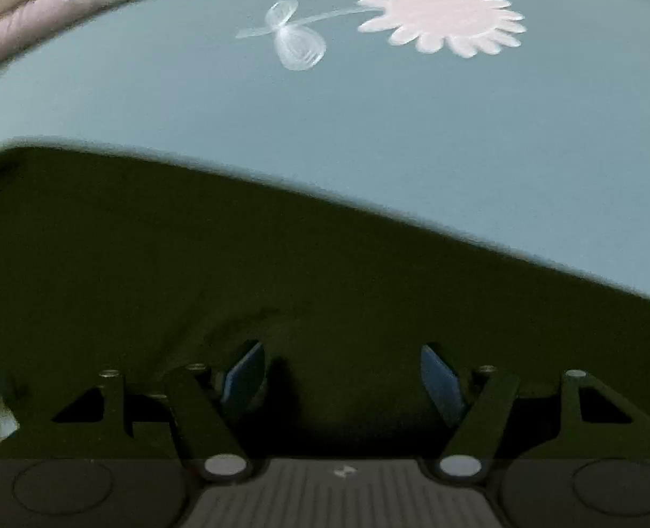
### Tell me whether the spot at pixel (196, 274) is closer to the camera than the spot at pixel (155, 32). Yes or no?
yes

### Depth reading at the spot at pixel (431, 152) (centimetres)? Leave out the unit.
21.0

### From this vantage point, how far off is the spot at pixel (147, 287) (centimetres)? Leave out the unit.
19.6

